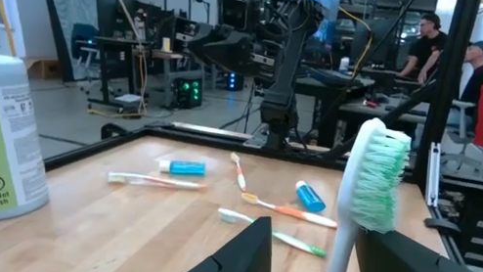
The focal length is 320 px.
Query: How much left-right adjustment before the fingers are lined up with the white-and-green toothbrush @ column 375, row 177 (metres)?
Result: Right: 0.016 metres
